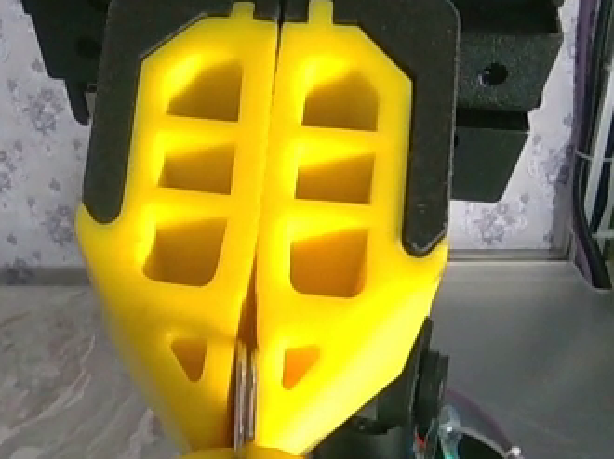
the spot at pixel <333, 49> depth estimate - 11cm
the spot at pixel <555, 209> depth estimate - 78cm
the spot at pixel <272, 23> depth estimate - 11cm
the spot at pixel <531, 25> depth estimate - 14cm
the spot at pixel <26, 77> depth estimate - 70cm
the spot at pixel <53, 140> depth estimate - 73cm
